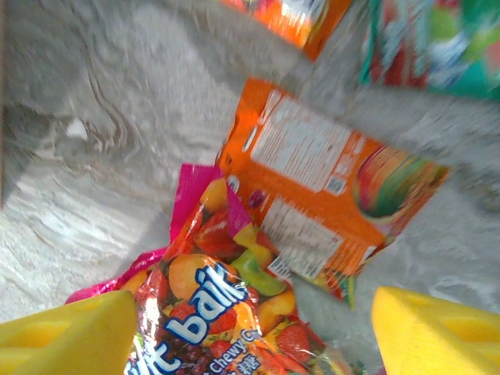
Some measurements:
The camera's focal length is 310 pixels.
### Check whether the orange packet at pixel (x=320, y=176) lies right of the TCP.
Yes

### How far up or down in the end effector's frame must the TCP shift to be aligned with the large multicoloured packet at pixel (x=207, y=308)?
8.6 cm down

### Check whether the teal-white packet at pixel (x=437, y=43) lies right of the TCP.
Yes

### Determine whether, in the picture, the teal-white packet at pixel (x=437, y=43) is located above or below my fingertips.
Above

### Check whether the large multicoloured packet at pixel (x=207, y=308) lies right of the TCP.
No

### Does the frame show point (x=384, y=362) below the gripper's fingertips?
Yes

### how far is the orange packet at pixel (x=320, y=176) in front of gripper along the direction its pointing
13.9 cm

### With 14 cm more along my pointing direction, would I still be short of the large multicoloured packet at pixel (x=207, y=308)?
No

